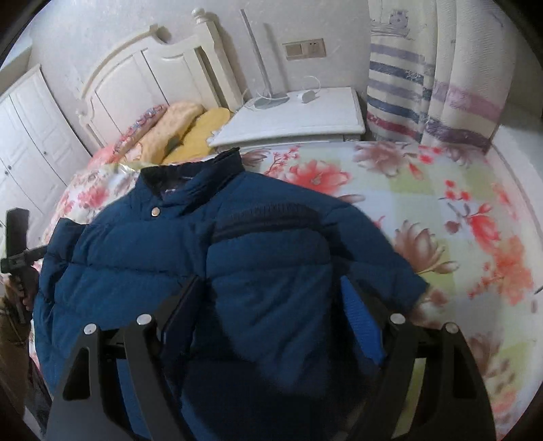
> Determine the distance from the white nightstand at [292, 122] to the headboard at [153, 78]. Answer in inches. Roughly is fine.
I'd say 35 inches.
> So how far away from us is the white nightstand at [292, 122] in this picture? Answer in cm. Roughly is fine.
63 centimetres, roughly.
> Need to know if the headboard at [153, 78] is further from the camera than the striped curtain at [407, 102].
yes
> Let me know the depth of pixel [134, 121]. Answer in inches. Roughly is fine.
Around 44 inches.
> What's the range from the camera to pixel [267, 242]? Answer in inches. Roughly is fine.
Around 5 inches.
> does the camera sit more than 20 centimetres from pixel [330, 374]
no
